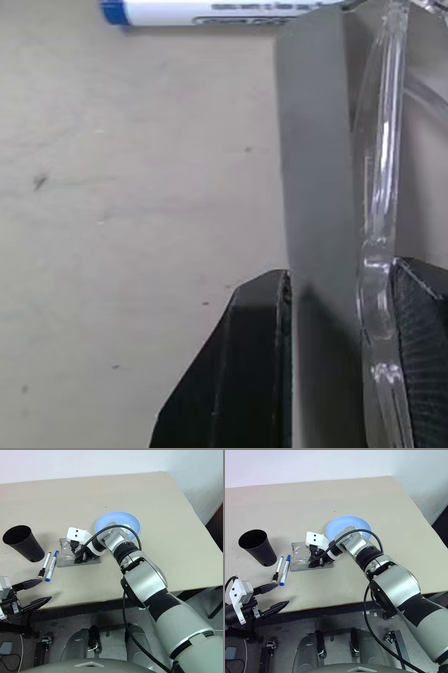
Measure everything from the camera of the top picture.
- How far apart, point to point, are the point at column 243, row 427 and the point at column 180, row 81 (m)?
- 0.117 metres
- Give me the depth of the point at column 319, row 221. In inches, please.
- 4.4 inches or so.
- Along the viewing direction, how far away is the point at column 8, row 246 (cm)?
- I'd say 15.2 centimetres.
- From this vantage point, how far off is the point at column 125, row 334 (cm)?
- Close to 13.7 centimetres.
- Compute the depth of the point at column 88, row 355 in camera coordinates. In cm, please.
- Somewhere near 13.7 centimetres.
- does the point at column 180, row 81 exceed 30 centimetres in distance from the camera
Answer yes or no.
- no
